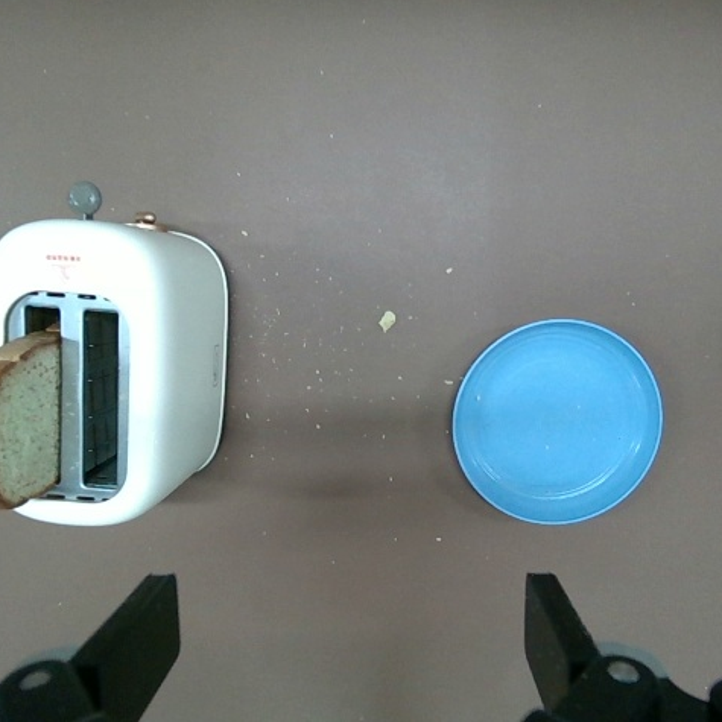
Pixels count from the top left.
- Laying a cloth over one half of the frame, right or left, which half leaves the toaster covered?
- Left.
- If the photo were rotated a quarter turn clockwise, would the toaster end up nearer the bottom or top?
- Top.
